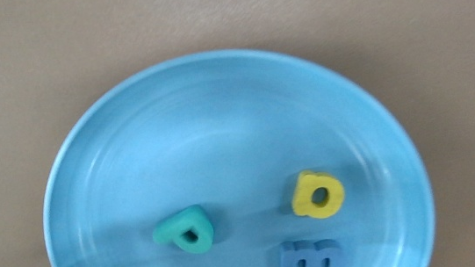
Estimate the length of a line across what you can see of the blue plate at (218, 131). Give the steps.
Actual span ≈ 18.9 cm
Edge pixels: (48, 252), (420, 162)
Span in pixels = √((420 − 48)² + (252 − 162)²) = 383 px
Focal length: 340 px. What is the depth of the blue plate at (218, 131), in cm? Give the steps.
Distance from the camera = focal length × actual span / span in pixels = 340 × 18.9 / 383 = 16.8 cm
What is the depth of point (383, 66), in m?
0.17
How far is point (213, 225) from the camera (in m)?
0.19
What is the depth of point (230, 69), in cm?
15.3
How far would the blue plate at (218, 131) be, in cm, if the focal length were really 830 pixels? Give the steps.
Distance from the camera = focal length × actual span / span in pixels = 830 × 18.9 / 383 = 41.0 cm
